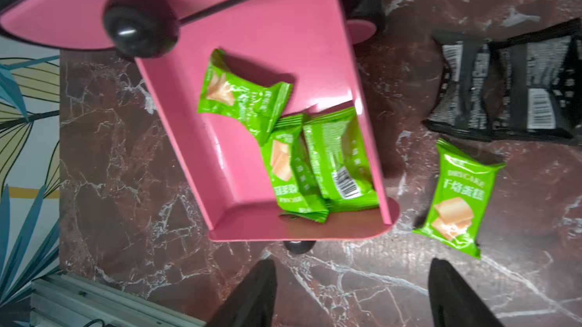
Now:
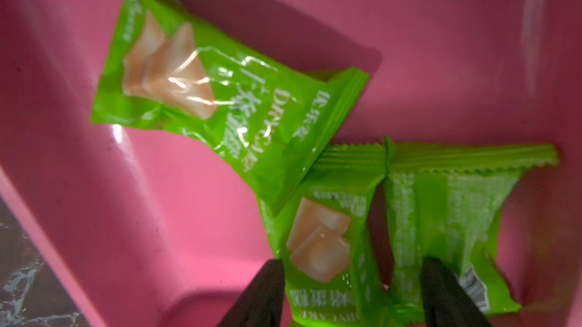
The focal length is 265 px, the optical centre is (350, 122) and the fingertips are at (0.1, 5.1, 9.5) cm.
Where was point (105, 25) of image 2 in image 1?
[201, 77]
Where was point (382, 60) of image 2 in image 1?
[299, 79]
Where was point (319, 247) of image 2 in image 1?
[282, 163]
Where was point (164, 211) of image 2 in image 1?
[225, 158]
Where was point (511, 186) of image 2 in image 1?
[346, 124]
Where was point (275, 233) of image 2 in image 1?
[265, 158]
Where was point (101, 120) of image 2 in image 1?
[200, 110]
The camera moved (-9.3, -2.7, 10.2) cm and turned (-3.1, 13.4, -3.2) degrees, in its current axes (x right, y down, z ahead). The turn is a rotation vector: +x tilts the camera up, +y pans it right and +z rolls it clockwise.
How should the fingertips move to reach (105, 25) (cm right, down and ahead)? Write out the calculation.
In image 1: (201, 77)
Lens distortion: small
Without the rotation = (201, 77) rotated by (3.1, -13.4, 3.2) degrees = (106, 40)
Shift in y = 40 − 25 = 15 px
Pixels from centre = 40 − 122 = -82 px
Depth = (focal length × move down − pixels from centre × move ahead) / shift = (265 × (-2.7) − (-82) × 10.2) / 15 = (-715.5 − (-836.4)) / 15 = 120.9 / 15 = 8.1 cm
Right of the camera ≈ -7.6 cm
Down from the camera ≈ -2.7 cm
From the fingertips = (right, down, depth) − fingertips = (-7.6, -2.7, 8.1) − (0.1, 5.1, 9.5) = (-7.7, -7.8, -1.4) cm
Between the fingers? no
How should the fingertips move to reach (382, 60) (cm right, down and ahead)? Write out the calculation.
In image 1: (299, 79)
Lens distortion: small
Without the rotation = (299, 79) rotated by (3.1, -13.4, 3.2) degrees = (233, 55)
Shift in x = 233 − 382 = -149 px
Pixels from centre = 233 − 350 = -117 px
Depth = (focal length × move right − pixels from centre × move ahead) / shift = (265 × (-9.3) − (-117) × 10.2) / (-149) = (-2464.5 − (-1193.4)) / (-149) = -1271.1 / (-149) = 8.5 cm
Right of the camera = (x − centre x) × depth / focal length = (382 − 350) × 8.5 / 265 = 1.0 cm
Down from the camera = (y − centre y) × depth / focal length = (60 − 122) × 8.5 / 265 = -2.0 cm
From the fingertips = (right, down, depth) − fingertips = (1.0, -2.0, 8.5) − (0.1, 5.1, 9.5) = (0.9, -7.1, -1.0) cm
Between the fingers? no
